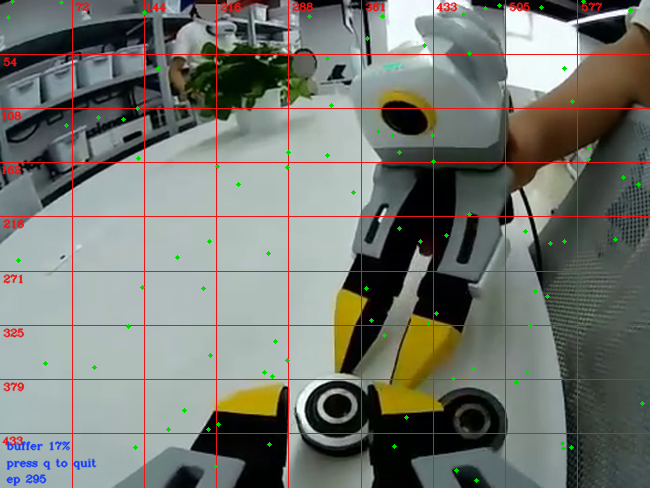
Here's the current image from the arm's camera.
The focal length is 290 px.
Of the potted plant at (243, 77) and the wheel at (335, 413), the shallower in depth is the wheel.
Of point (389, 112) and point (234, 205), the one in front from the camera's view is point (389, 112).
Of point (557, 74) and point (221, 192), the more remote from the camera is point (557, 74).
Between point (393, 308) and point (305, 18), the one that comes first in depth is point (393, 308).
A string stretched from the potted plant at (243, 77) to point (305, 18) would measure 518.7 centimetres.
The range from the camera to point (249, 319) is 20.3 centimetres.
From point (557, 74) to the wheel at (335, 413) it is 614.6 centimetres.
